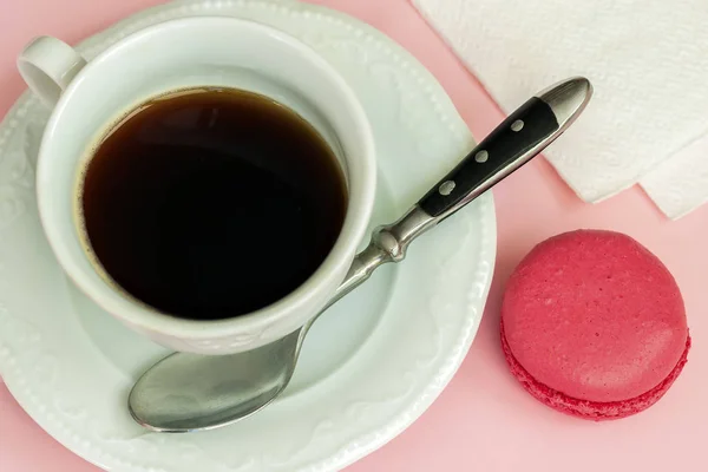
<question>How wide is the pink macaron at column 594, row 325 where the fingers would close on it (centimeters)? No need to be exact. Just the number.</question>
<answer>5</answer>
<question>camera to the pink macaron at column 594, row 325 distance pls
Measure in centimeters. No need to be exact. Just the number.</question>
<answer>30</answer>
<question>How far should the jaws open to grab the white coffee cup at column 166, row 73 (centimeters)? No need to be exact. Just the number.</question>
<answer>9</answer>
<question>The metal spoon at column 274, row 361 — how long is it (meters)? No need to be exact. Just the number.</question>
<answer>0.14</answer>
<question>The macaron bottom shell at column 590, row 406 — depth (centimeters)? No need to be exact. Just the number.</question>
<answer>31</answer>
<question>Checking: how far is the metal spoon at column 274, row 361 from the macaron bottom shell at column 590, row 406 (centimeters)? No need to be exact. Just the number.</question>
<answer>9</answer>
